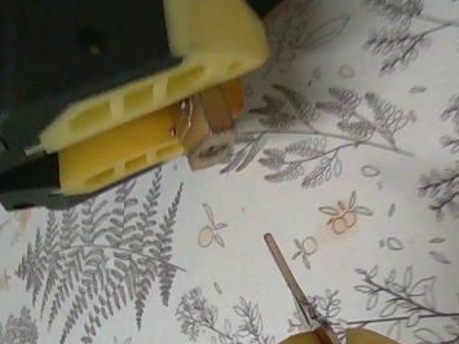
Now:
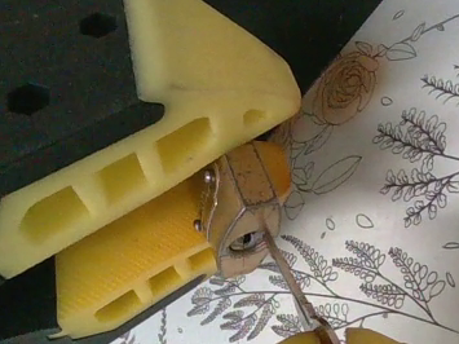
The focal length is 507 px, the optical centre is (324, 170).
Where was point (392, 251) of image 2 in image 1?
[367, 95]
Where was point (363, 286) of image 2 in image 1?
[341, 123]
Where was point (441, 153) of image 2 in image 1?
[418, 14]
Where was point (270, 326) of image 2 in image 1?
[258, 159]
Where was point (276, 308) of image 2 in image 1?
[263, 144]
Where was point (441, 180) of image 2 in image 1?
[415, 37]
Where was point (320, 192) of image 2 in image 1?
[309, 47]
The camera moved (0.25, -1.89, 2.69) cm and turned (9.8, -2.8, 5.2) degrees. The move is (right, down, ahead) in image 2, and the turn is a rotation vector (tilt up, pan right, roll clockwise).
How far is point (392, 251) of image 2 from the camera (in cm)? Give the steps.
Same point in image 1: (367, 95)
Lens distortion: small
With the camera's turn undone = (367, 95) rotated by (-9.8, 2.8, -5.2) degrees = (388, 177)
Parallax in y = 177 - 251 = -74 px
Pixels from centre = 177 - 170 = 7 px
Depth = (focal length * move down - pixels from centre * move ahead) / parallax = (507 * (-1.89) - 7 * 2.69) / (-74) = (-958.23 - 18.83) / (-74) = -977.06 / (-74) = 13.2 cm
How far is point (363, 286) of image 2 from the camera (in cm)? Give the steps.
Same point in image 1: (341, 123)
Lens distortion: small
With the camera's turn undone = (341, 123) rotated by (-9.8, 2.8, -5.2) degrees = (365, 207)
Parallax in y = 207 - 286 = -79 px
Pixels from centre = 207 - 170 = 37 px
Depth = (focal length * move down - pixels from centre * move ahead) / parallax = (507 * (-1.89) - 37 * 2.69) / (-79) = (-958.23 - 99.53) / (-79) = -1057.76 / (-79) = 13.4 cm
